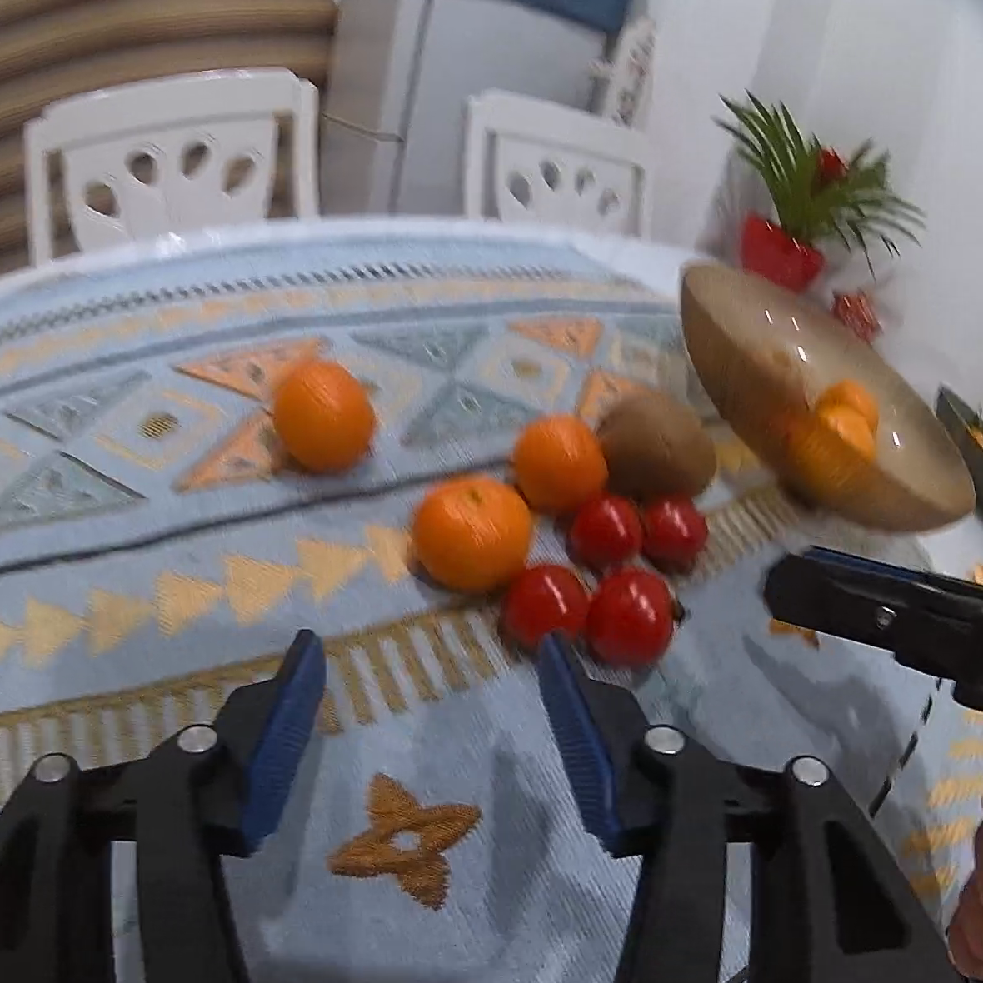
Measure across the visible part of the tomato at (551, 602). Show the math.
True size: about 2.9 cm
Opposite edges: (502, 615), (588, 594)
Size in pixels = sqrt((588 - 502)^2 + (615 - 594)^2) = 89 px
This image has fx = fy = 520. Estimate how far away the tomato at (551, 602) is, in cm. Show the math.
Distance = focal length * true size / size in pixels = 520 * 2.9 / 89 = 16.9 cm
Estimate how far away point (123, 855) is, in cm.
10.0
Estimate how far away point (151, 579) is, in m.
0.16
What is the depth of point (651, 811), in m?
0.07
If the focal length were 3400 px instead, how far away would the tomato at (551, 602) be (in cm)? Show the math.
Distance = focal length * true size / size in pixels = 3400 * 2.9 / 89 = 110.8 cm
